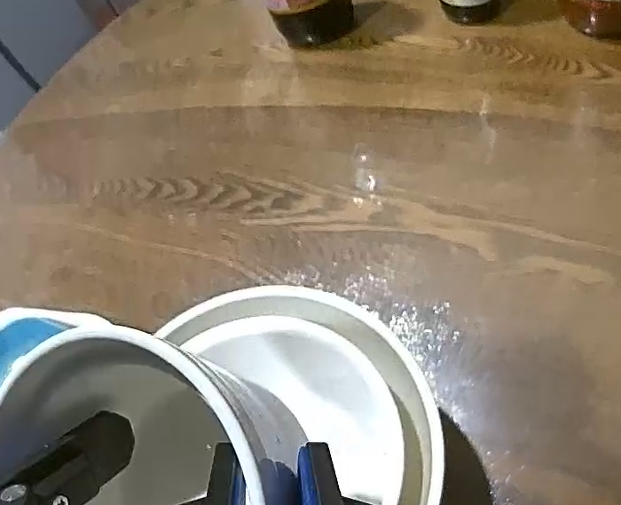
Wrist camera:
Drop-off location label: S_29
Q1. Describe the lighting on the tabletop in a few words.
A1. Indoor light with shiny reflections

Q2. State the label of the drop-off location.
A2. S_29

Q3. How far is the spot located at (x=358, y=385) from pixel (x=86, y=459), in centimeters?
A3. roughly 9.9 cm

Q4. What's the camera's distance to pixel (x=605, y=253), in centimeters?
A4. roughly 24.1 cm

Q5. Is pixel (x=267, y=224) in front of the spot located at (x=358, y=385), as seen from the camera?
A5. no

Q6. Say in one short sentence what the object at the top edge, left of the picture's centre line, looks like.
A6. It looks like the bottom of a dark bottle or jar.

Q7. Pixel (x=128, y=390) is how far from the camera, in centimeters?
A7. roughly 14.4 cm

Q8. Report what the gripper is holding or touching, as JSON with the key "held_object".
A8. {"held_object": "white cup-like container"}

